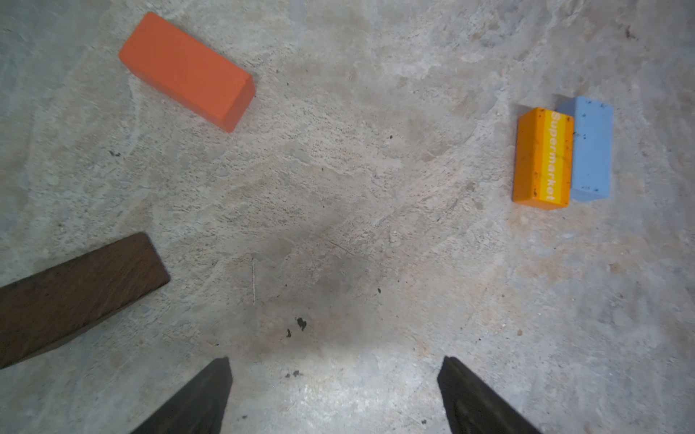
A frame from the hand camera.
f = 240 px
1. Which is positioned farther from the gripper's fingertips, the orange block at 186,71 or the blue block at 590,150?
the blue block
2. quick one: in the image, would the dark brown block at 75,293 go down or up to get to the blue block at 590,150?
up
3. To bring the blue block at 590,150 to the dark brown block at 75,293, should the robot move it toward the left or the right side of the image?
left
